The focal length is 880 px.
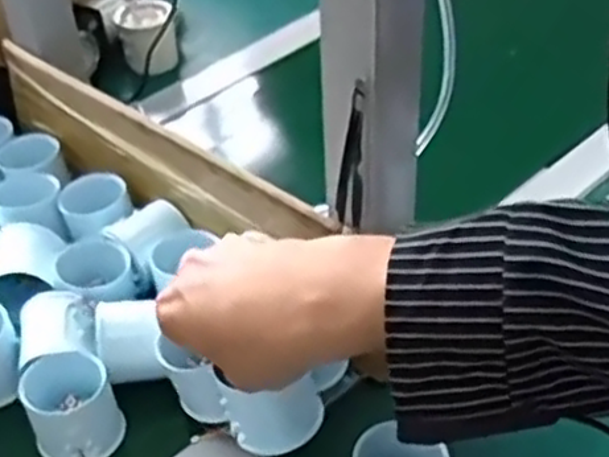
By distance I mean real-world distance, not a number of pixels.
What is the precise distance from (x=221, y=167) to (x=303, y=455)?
0.655ft

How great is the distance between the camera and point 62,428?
0.514m

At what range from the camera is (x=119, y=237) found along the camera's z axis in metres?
0.632

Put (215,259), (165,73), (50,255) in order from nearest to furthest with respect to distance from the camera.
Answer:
1. (215,259)
2. (50,255)
3. (165,73)

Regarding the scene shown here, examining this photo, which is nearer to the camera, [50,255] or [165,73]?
[50,255]

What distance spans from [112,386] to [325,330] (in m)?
0.232

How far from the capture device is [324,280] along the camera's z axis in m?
0.390

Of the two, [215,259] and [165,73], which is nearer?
[215,259]

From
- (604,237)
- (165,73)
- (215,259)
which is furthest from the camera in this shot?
(165,73)

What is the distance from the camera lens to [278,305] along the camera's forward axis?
0.390 metres

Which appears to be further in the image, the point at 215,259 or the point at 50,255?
the point at 50,255

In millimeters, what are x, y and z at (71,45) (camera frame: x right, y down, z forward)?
(-186, -143, 726)

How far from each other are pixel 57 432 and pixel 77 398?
31 mm

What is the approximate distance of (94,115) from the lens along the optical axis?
676mm

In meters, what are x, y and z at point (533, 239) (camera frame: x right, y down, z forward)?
(0.090, 0.005, 0.349)

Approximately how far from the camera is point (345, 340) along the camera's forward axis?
14.91 inches

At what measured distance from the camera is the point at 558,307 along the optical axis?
13.33 inches

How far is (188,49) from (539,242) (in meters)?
0.675

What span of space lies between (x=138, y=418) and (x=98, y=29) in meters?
0.456

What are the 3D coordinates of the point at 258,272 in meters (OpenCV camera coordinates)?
(-0.022, 0.021, 0.415)

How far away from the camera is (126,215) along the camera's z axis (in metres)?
0.663

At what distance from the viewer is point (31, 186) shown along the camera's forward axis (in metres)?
0.685

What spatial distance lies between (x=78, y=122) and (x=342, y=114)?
11.90 inches
